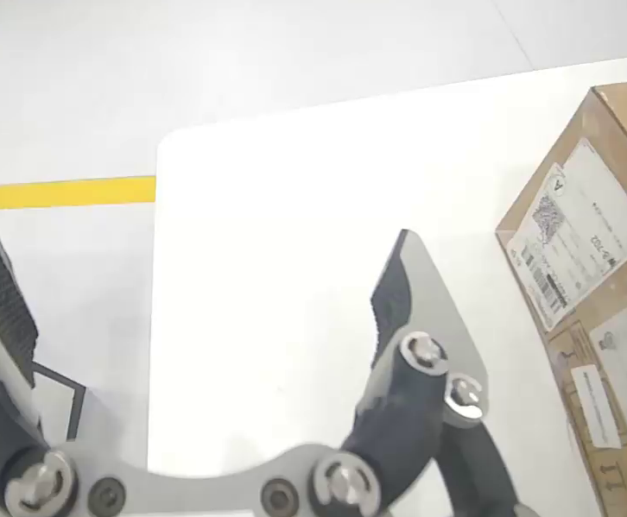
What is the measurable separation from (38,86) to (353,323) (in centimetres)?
158.6

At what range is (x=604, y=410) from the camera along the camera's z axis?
0.313 meters

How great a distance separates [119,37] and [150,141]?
2.082 ft

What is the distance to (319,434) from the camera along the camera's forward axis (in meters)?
0.325

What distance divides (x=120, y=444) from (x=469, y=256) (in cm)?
78.9

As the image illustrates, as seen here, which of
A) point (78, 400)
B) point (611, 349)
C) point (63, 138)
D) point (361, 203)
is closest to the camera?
point (611, 349)

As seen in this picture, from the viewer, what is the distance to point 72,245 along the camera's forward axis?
3.378 feet

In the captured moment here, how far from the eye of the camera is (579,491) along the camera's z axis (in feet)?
1.080

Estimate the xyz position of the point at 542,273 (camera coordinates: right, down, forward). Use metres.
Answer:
(0.168, 0.010, 0.358)

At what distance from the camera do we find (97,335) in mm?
928

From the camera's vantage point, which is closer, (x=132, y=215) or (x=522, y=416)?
(x=522, y=416)

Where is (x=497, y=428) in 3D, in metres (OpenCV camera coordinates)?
(0.128, 0.121, 0.345)

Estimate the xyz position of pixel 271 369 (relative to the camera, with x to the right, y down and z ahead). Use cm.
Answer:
(-3.4, 8.9, 34.5)

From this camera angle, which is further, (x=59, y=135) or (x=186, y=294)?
(x=59, y=135)

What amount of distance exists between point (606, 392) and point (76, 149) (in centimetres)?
135.5

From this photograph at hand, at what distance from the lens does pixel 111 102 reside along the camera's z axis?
50.91 inches

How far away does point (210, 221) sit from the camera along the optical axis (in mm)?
407

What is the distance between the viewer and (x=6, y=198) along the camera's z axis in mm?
1085

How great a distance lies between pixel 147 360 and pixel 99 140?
2.482ft

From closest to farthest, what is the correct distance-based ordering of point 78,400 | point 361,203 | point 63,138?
point 361,203 < point 78,400 < point 63,138

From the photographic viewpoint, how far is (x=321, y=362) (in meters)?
0.351

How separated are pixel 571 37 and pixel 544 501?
1.648 meters
